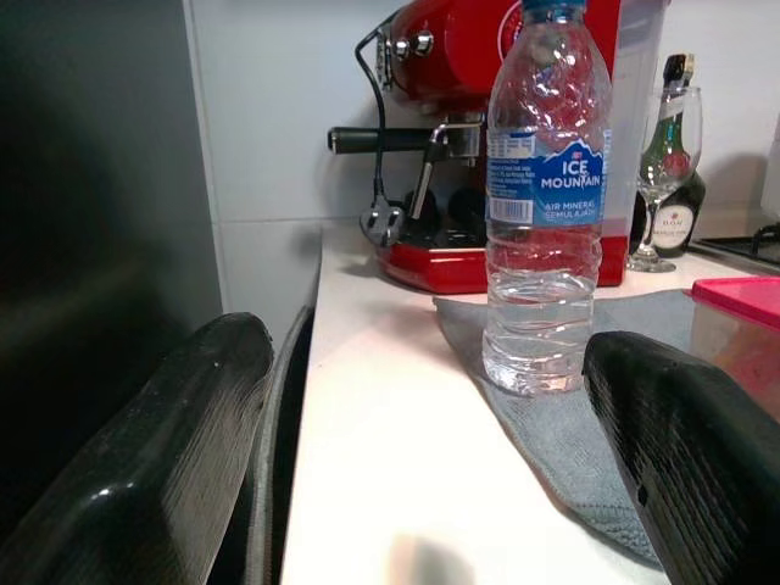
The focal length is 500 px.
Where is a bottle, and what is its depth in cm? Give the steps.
Position in the image: (549, 133)
Endpoints: (487, 196), (603, 198)
Apparent size = sqrt((603 - 487)^2 + (198 - 196)^2) = 116 px
True size ≈ 5.7 cm
Depth = focal length * true size / apparent size = 500 * 5.7 / 116 = 24.6 cm
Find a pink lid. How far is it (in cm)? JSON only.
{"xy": [751, 299], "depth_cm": 23.3}
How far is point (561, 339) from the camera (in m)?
0.270
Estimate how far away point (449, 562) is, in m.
0.170
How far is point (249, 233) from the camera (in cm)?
66.2
